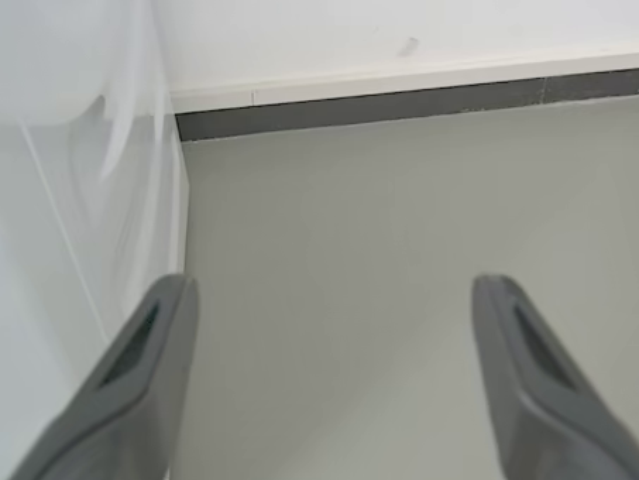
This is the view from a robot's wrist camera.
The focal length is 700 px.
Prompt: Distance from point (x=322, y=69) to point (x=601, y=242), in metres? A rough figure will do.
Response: 0.42 metres.

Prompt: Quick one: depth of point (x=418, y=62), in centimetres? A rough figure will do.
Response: 93 centimetres.

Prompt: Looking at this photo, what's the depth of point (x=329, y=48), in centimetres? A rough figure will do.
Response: 91 centimetres.

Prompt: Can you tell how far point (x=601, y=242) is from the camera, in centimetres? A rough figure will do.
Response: 78 centimetres.

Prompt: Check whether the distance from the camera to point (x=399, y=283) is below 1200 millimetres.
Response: Yes.

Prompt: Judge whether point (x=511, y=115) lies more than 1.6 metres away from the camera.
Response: No.

